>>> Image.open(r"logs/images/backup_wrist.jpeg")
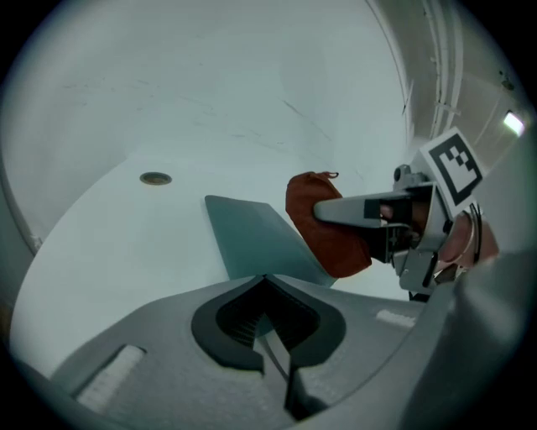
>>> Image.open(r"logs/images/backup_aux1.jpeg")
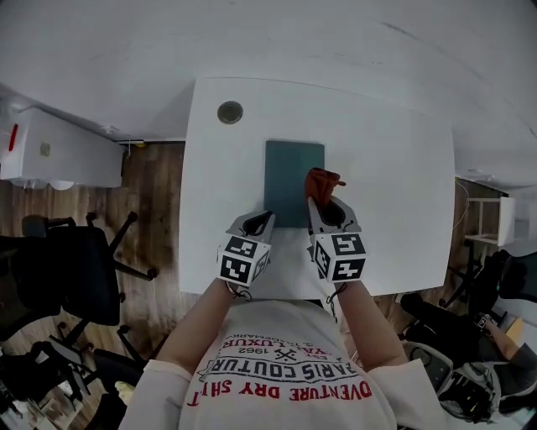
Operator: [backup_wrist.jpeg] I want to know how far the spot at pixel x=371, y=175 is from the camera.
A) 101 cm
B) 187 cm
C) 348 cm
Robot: A) 101 cm
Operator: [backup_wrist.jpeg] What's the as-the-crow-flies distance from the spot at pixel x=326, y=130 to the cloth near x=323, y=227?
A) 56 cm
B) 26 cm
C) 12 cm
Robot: A) 56 cm
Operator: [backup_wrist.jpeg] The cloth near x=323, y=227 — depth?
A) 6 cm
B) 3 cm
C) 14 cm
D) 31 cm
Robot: C) 14 cm
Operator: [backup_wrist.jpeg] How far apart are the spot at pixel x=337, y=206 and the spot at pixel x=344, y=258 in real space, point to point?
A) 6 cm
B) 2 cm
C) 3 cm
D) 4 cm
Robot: A) 6 cm
